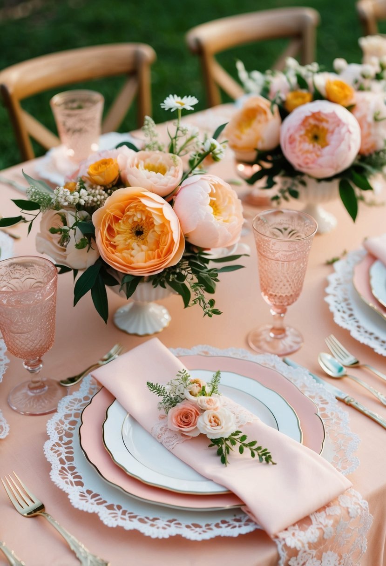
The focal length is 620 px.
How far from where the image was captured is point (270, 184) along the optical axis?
1457 millimetres

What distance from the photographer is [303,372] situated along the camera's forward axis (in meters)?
1.07

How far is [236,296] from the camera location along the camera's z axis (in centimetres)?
132

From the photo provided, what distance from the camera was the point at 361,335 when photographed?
1.17 meters

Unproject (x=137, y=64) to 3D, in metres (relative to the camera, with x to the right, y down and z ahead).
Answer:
(-0.22, -0.86, 2.41)

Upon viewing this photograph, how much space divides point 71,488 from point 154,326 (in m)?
0.42

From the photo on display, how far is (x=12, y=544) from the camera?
81 centimetres

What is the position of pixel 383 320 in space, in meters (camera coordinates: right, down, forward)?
(0.37, 0.07, 1.20)

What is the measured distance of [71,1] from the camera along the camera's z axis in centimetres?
601

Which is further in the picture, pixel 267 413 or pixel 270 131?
pixel 270 131

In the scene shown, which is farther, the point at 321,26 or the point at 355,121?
the point at 321,26

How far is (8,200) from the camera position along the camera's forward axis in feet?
5.47

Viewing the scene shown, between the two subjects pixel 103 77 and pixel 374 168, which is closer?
pixel 374 168

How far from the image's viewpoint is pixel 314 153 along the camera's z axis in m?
1.34

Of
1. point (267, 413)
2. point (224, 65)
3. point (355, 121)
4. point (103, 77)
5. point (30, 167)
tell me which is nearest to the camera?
point (267, 413)

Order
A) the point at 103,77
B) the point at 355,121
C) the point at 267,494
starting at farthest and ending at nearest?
the point at 103,77
the point at 355,121
the point at 267,494

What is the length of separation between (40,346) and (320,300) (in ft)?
1.96

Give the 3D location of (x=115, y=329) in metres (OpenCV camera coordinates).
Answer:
(-0.15, 0.09, 1.23)

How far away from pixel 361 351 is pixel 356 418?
188 mm

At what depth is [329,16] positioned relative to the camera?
19.0ft

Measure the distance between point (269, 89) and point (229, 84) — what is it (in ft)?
3.52

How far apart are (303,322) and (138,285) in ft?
1.14

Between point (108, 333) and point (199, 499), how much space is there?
472 millimetres
